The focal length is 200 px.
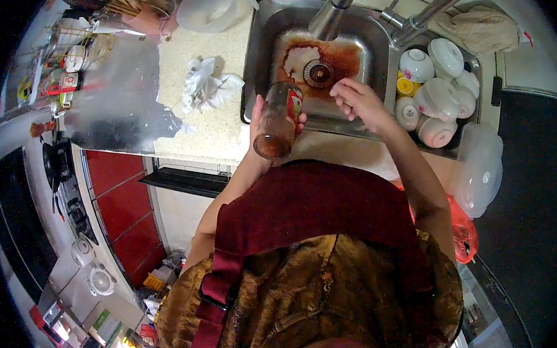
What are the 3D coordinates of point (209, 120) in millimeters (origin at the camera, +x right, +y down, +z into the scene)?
(-185, -143, 490)

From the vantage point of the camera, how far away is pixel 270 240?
195 millimetres

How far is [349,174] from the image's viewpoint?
1.014 ft

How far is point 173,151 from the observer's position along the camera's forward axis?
0.533 metres

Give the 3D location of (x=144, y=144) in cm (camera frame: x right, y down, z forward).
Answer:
(-45.4, -10.3, 54.5)

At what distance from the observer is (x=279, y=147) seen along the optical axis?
1.016ft

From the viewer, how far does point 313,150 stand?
0.485 meters

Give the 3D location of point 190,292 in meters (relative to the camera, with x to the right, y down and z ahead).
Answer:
(-0.102, 0.132, 0.177)

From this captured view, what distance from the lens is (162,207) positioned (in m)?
1.520

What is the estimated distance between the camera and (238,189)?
0.366m

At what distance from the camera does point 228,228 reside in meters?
0.209

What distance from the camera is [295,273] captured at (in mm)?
172
